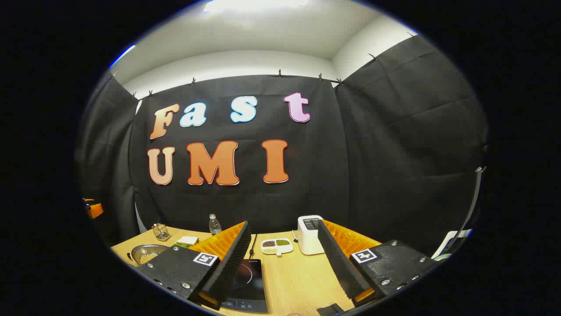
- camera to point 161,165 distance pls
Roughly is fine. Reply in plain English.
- Point 161,165 lies at roughly 30 inches from the camera.
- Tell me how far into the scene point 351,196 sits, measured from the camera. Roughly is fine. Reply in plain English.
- The distance between the lens and point 351,196 is 38 inches.
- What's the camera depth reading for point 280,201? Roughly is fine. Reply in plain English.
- Point 280,201 is at a depth of 36 inches.
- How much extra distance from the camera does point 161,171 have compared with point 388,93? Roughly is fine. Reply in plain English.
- With point 388,93 set to zero depth, point 161,171 sits at 7 inches.
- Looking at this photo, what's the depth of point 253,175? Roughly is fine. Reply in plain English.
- In this image, the depth of point 253,175 is roughly 36 inches.
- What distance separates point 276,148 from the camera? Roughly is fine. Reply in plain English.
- The depth of point 276,148 is 37 inches.
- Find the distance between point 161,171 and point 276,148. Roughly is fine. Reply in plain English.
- Straight-line distance, point 161,171 to point 276,148: 36 inches.
